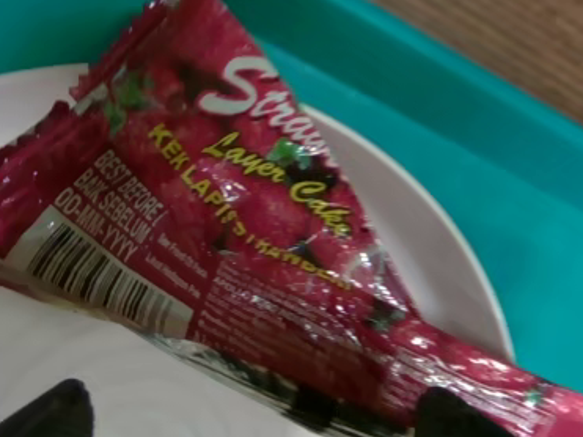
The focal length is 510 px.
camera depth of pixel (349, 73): 13.2cm
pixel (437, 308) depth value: 13.4cm
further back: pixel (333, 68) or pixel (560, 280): pixel (560, 280)
